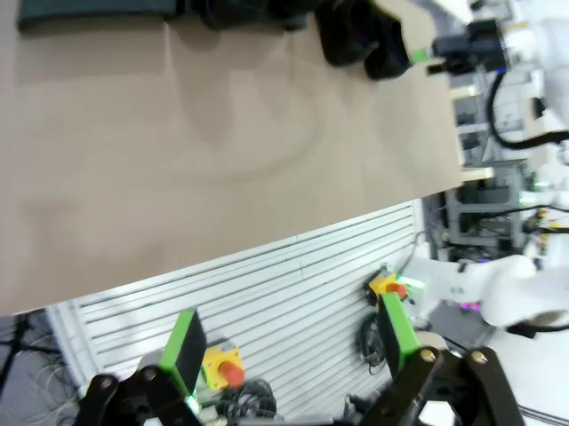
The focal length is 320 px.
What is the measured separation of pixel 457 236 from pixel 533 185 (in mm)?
845

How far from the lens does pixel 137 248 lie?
0.39 metres

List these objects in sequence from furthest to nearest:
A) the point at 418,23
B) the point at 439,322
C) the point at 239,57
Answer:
1. the point at 439,322
2. the point at 418,23
3. the point at 239,57

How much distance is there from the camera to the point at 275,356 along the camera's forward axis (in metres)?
0.69

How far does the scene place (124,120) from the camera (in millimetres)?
376

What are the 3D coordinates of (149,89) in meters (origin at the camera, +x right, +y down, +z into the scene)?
(-0.188, -0.177, 0.392)

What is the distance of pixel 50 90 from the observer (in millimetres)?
309

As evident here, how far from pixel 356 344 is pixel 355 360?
0.165ft

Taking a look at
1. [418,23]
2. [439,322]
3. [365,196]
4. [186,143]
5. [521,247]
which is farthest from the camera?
[439,322]

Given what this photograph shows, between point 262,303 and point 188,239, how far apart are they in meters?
0.29

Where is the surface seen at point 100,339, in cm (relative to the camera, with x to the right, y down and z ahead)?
(-32.8, 21.4, 47.3)

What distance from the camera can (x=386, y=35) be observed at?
0.58 metres

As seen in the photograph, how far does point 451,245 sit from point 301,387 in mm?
2388

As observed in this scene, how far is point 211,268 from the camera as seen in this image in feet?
1.98

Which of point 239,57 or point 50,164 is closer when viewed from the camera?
point 50,164

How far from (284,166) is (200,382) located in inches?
17.69

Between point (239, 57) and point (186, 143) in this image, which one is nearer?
point (186, 143)

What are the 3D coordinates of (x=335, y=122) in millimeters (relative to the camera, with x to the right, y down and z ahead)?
(93, -183, 598)

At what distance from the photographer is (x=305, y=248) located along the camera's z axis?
73.6 cm

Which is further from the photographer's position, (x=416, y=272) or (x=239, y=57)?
(x=416, y=272)

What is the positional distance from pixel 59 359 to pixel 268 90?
1.28m

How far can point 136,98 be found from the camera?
38.2 cm

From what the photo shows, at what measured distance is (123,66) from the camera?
1.200ft
